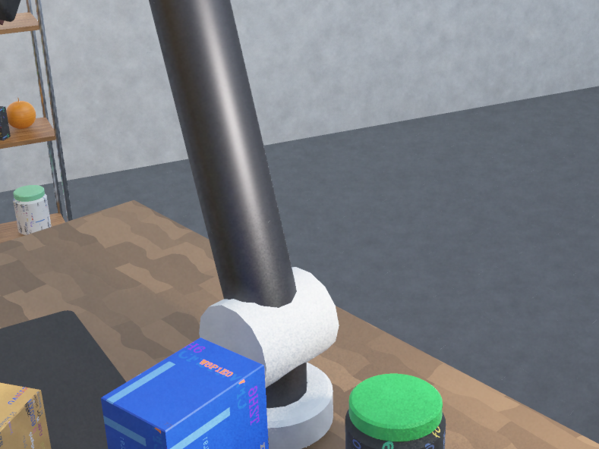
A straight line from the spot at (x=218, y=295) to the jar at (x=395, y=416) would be 40.9 centimetres long.
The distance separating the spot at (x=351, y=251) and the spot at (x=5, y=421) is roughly 202.5 centimetres.
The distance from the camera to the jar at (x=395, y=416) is 69.1 centimetres.
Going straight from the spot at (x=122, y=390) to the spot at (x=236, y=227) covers 18.6 centimetres.
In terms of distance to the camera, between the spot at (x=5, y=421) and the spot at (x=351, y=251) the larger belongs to the spot at (x=351, y=251).
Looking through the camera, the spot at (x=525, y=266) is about 259.3 centimetres away.
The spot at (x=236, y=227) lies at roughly 75.4 centimetres from the camera.
